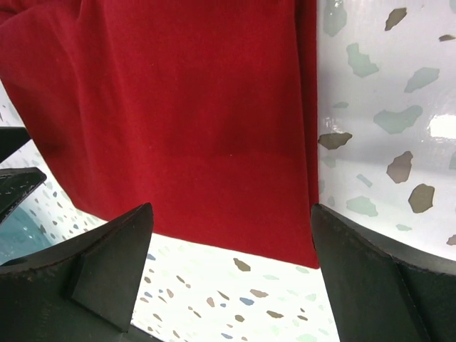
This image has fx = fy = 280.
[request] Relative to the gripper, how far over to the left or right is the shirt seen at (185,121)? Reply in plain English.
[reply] It comes to 0.030 metres left.
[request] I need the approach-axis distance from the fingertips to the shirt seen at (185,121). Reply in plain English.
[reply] About 0.063 metres.
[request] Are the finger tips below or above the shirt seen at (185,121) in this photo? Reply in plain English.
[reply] In the photo, the finger tips are below the shirt seen at (185,121).
